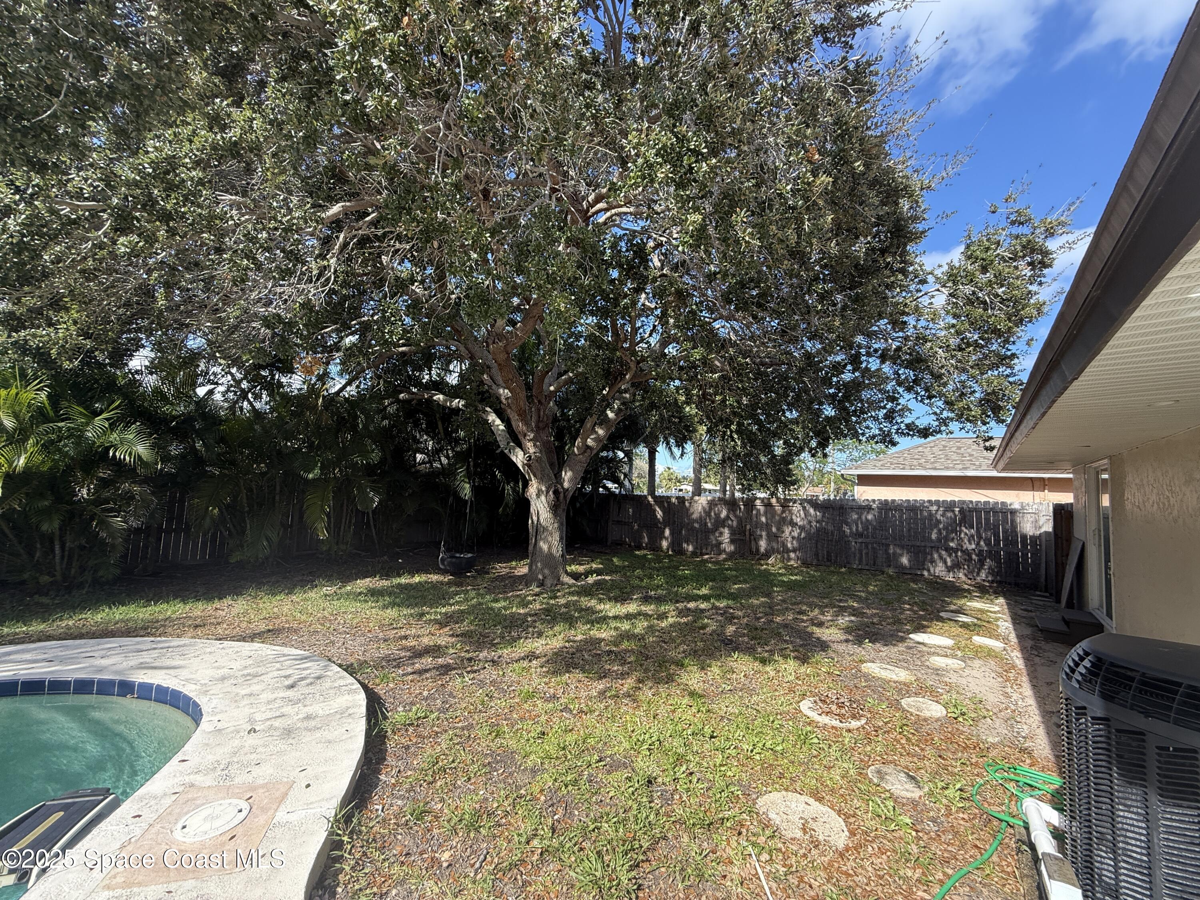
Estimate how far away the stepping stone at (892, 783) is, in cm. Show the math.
Edge pixels: (869, 767), (922, 794)
Real size ≈ 34.1 cm
Size in the image = √((922 - 869)² + (794 - 767)²) = 59 px
Focal length ≈ 490 px
Distance = focal length · real size / size in the image = 490 · 34.1 / 59 = 283.2 cm
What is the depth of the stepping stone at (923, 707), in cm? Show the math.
Edge pixels: (899, 701), (946, 712)
Real size ≈ 37.8 cm
Size in the image = √((946 - 899)² + (712 - 701)²) = 48 px
Distance = focal length · real size / size in the image = 490 · 37.8 / 48 = 385.9 cm
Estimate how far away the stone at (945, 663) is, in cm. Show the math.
Edge pixels: (929, 660), (965, 665)
Real size ≈ 36.3 cm
Size in the image = √((965 - 929)² + (665 - 660)²) = 36 px
Distance = focal length · real size / size in the image = 490 · 36.3 / 36 = 494.1 cm
